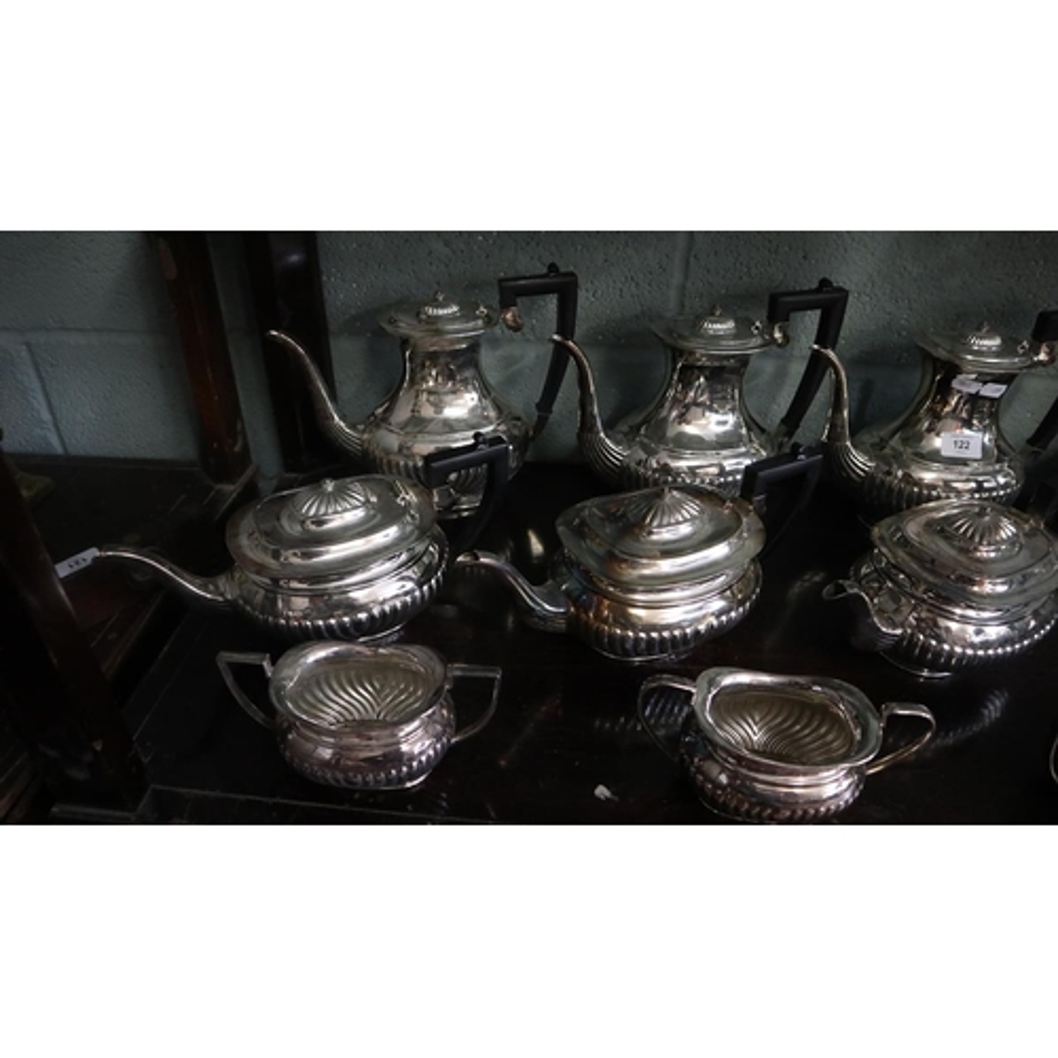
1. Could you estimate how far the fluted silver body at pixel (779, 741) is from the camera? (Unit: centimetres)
76.6 centimeters
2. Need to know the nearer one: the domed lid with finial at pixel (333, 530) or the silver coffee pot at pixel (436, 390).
the domed lid with finial
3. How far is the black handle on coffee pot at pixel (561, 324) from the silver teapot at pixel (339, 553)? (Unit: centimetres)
26.7 centimeters
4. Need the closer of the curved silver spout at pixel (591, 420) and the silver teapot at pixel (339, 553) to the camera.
the silver teapot
